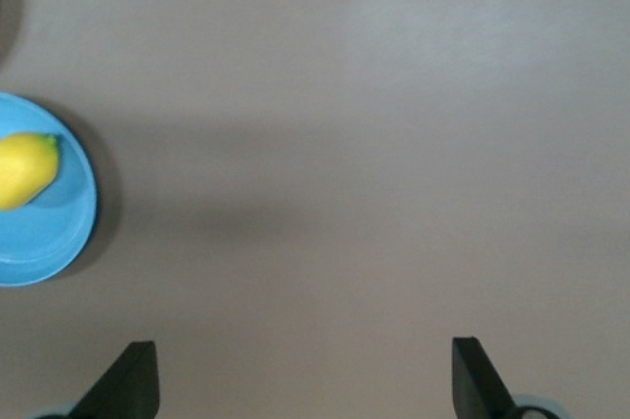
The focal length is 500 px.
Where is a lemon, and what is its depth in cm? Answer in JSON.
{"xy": [16, 168], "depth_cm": 44.8}
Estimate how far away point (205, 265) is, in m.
0.524
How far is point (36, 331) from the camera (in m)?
0.543
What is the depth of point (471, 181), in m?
0.500
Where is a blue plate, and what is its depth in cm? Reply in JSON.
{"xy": [21, 246], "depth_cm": 51.5}
